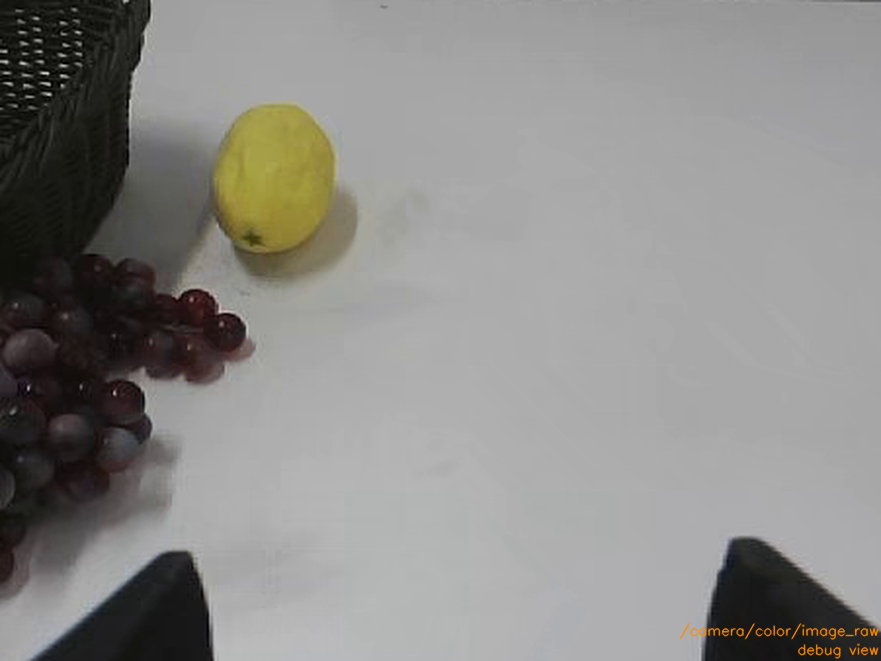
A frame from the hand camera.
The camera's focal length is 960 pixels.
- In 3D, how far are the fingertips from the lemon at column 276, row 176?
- about 38.8 cm
